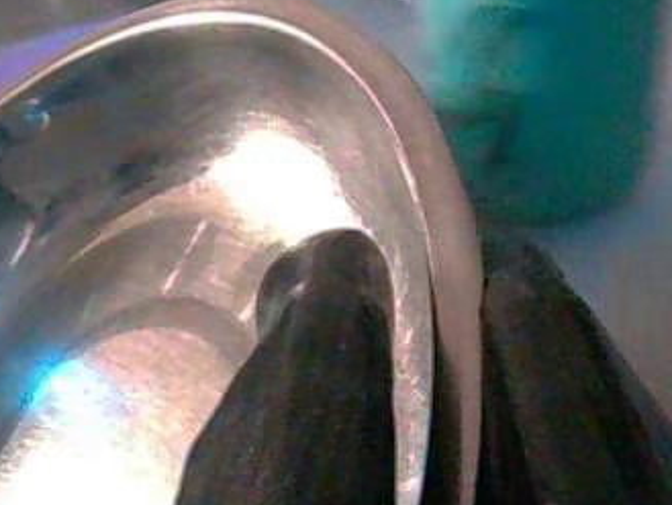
What is the depth value of the spot at pixel [597, 344]? A rough figure will do.
Answer: About 7 cm from the camera.
What is the depth value of the spot at pixel [648, 84]? A rough figure will do.
Answer: About 26 cm from the camera.
What is the depth value of the spot at pixel [548, 397]? A rough figure will do.
Answer: About 7 cm from the camera.
